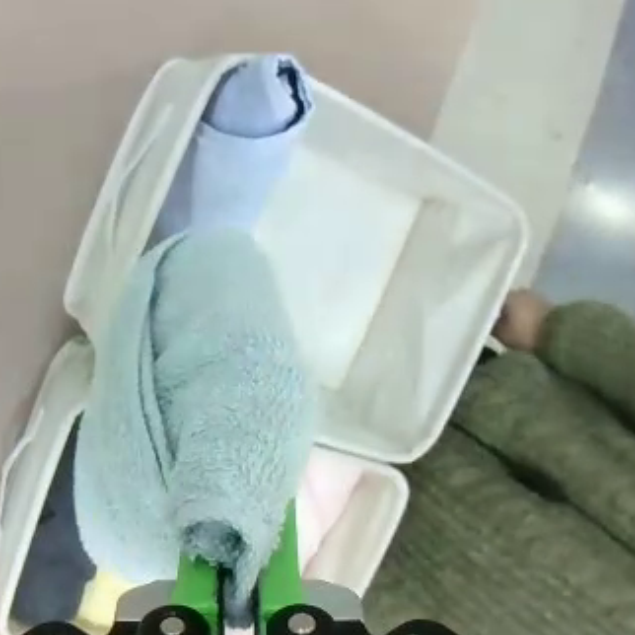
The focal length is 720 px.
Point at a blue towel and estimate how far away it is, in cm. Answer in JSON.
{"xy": [259, 107], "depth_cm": 36.9}
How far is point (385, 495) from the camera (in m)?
0.570
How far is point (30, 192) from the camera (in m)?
0.521
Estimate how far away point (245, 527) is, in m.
0.124
